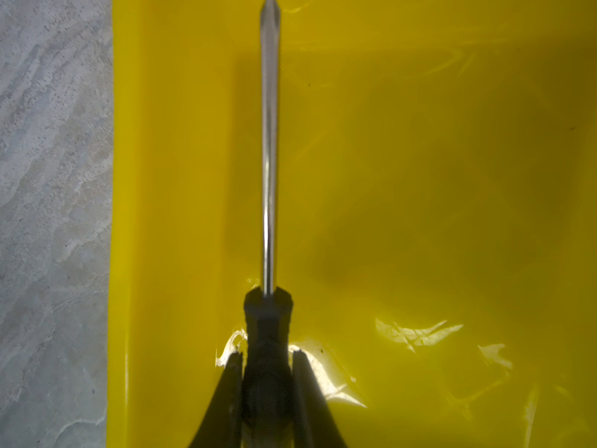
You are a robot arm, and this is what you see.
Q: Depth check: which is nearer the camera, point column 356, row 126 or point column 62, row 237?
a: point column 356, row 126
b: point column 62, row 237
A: a
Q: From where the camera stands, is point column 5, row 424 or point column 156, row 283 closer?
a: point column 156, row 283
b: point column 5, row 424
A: a
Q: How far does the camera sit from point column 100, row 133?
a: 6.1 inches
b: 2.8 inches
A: a
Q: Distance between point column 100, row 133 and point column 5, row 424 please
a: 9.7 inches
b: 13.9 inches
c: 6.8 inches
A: a
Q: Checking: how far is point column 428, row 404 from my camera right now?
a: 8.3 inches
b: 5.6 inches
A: b
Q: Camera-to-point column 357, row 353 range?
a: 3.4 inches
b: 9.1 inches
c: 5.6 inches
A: c
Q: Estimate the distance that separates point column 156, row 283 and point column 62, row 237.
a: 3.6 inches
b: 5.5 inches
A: b
